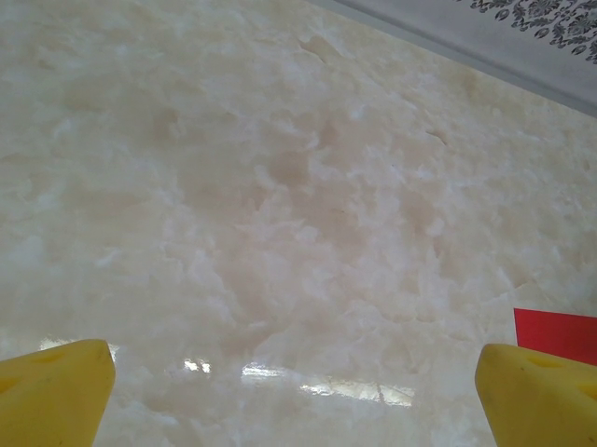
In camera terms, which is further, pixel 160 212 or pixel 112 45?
pixel 112 45

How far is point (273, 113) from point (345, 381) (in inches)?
9.36

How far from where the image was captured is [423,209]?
0.357 m

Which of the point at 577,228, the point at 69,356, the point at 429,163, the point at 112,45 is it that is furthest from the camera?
the point at 577,228

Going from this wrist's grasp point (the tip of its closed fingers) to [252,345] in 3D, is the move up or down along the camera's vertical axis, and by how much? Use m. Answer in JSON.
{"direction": "down", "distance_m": 0.055}

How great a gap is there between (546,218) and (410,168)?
17.9cm

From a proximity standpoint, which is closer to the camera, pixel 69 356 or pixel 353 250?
pixel 69 356

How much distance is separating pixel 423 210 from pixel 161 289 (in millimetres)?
248

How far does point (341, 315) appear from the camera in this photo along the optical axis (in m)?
0.302

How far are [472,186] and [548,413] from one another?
0.355 m

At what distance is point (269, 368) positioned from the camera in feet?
0.896

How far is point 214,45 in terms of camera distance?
1.099 feet

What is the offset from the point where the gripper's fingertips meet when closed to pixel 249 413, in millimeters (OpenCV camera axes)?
(-32, 99, 167)

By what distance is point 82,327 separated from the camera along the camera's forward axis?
0.243 meters

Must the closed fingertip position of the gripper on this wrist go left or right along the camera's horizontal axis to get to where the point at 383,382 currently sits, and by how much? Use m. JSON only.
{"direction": "right", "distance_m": 0.074}

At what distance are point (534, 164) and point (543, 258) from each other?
11.5 cm

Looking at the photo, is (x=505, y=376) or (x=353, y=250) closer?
(x=505, y=376)

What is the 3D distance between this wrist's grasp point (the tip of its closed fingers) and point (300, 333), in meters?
0.200

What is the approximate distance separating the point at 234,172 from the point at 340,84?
0.151 m

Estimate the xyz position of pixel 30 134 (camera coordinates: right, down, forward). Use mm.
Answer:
(-192, -67, 265)

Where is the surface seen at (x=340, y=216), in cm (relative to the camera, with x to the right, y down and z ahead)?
(4.3, -0.9, 32.7)

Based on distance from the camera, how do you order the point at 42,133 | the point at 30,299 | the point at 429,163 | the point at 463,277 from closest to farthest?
the point at 30,299 < the point at 42,133 < the point at 463,277 < the point at 429,163

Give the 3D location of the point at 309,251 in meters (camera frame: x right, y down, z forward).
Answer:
(0.014, 0.021, 0.308)

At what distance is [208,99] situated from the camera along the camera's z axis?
12.52 inches

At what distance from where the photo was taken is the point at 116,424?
9.24 inches

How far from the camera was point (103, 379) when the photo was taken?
91 millimetres

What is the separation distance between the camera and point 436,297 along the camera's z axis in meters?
0.335
